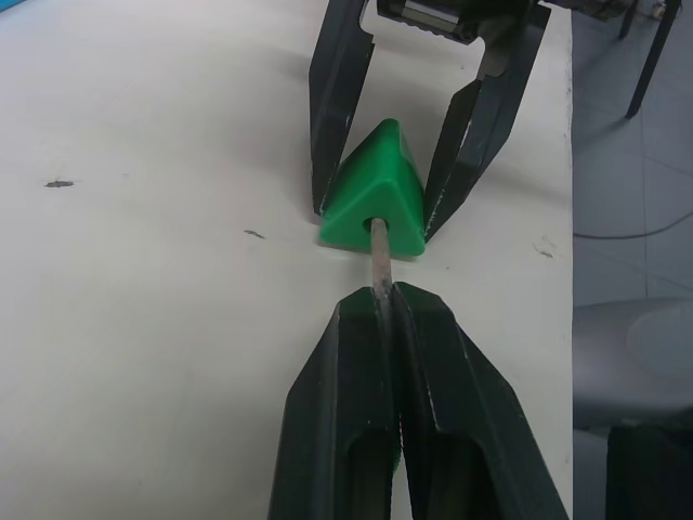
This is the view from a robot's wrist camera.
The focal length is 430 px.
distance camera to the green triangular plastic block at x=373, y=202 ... 4.7 inches
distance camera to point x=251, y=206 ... 5.4 inches
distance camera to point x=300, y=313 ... 4.7 inches
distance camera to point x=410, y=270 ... 5.2 inches
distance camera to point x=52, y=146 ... 5.5 inches
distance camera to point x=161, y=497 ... 3.7 inches
